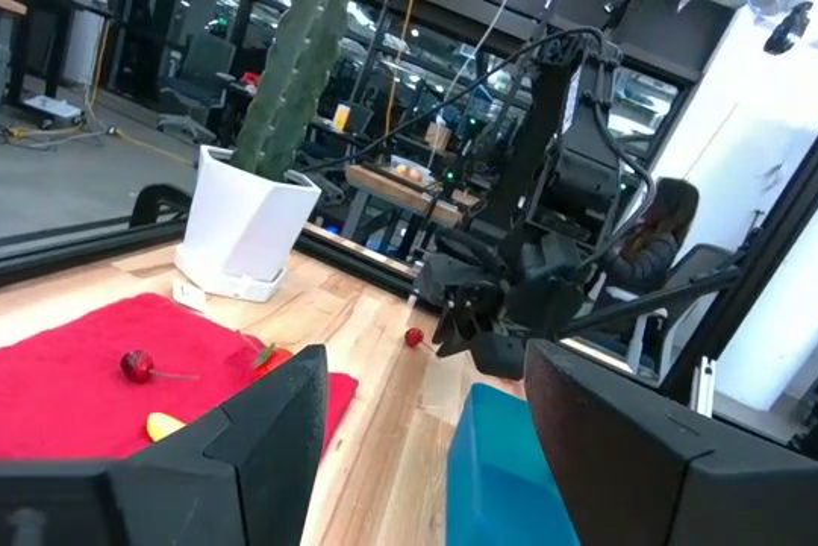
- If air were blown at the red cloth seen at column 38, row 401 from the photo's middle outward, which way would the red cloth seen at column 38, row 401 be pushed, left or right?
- Left.
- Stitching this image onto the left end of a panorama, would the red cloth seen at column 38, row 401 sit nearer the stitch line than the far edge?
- No.
